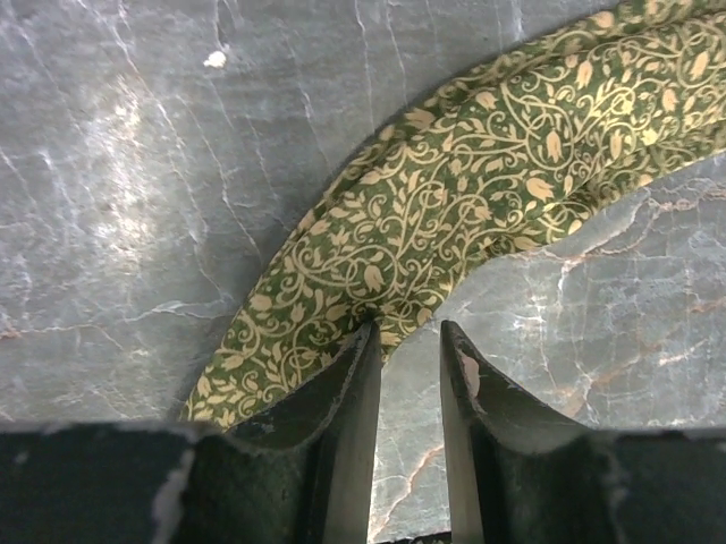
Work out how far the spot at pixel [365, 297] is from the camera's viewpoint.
144 mm
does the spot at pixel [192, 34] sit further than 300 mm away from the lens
no
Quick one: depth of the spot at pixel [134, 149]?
124 mm
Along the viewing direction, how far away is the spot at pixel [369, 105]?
132 mm
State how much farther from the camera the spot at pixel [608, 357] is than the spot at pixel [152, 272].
45 mm
